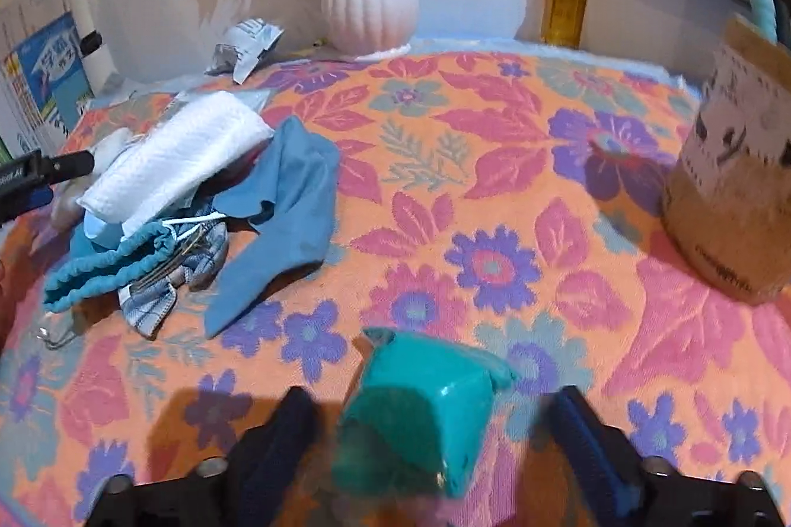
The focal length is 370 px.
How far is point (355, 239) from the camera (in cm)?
16.0
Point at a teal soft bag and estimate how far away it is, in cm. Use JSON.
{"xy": [414, 421], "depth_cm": 8.9}
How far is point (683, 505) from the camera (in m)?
0.053
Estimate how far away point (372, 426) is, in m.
0.091
